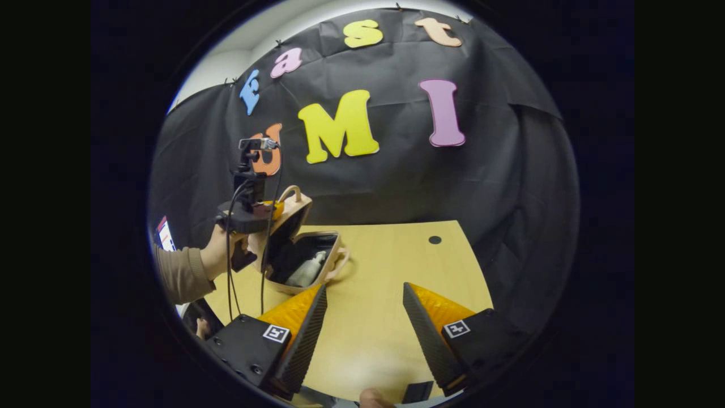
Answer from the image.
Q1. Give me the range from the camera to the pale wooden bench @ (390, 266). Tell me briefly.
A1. The pale wooden bench @ (390, 266) has a depth from the camera of 64.9cm.

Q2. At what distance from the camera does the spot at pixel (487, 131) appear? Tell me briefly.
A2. The camera sees the spot at pixel (487, 131) at a depth of 58.0cm.

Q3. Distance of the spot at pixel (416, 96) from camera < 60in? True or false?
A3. true

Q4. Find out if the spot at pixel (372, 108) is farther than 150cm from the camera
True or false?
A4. false

